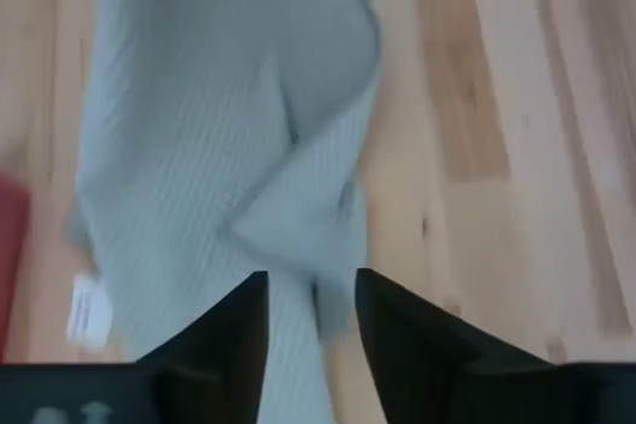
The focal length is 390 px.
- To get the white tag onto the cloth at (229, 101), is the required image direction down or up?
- Up
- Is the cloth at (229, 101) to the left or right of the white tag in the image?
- Right
